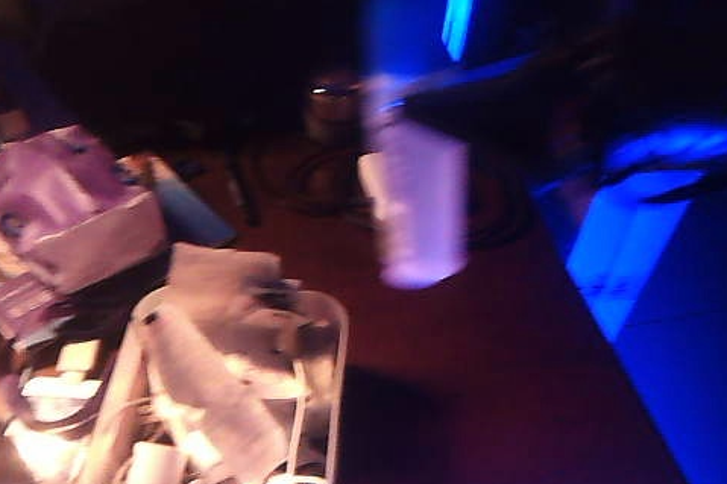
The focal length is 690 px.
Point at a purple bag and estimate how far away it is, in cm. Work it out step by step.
Location: (72, 213)
Opposite edges: (16, 143), (123, 269)
Size in the image = √((123 - 16)² + (269 - 143)²) = 165 px
Physical size ≈ 13.9 cm
Depth = focal length × physical size / size in the image = 690 × 13.9 / 165 = 58.1 cm
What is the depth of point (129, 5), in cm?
86.8
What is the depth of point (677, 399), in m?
1.483
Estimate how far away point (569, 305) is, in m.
0.641
